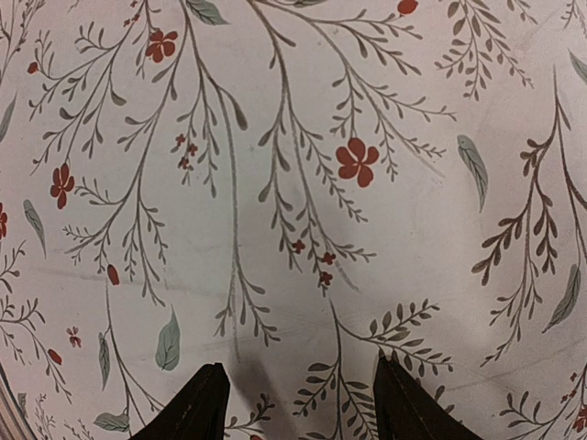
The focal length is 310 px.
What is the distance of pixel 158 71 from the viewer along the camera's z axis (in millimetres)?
103

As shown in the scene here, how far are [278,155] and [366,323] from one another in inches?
2.38

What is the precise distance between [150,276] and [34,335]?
9.6 centimetres

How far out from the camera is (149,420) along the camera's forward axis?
0.355 ft

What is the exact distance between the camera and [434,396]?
3.62 inches

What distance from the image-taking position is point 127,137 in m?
0.105

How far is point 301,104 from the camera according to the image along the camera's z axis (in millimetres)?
96

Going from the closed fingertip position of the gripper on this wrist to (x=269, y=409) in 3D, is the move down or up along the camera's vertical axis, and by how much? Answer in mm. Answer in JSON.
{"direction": "down", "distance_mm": 18}

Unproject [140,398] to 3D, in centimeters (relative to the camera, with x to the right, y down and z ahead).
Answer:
(-6.6, 7.8, 10.8)

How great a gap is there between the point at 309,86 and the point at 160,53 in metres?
0.061

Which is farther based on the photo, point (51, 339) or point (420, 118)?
point (51, 339)

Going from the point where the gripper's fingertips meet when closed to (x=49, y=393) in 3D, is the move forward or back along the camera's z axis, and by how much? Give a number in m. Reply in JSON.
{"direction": "forward", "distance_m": 0.025}

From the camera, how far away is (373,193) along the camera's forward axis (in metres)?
0.093

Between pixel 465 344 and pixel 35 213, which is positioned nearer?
pixel 465 344

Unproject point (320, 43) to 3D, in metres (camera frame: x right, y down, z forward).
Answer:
(0.009, -0.059, 0.094)

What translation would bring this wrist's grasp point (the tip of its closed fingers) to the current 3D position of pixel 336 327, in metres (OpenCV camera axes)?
(0.012, -0.017, 0.003)

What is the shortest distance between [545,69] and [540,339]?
0.334ft

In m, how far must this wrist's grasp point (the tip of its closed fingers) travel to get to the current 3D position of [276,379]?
0.011

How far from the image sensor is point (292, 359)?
0.098 metres

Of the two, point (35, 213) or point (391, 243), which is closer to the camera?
point (391, 243)

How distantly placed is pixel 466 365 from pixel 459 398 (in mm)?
14

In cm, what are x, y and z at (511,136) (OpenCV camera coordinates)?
(7.3, -2.8, 8.6)

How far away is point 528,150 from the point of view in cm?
8.5

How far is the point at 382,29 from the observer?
91 millimetres
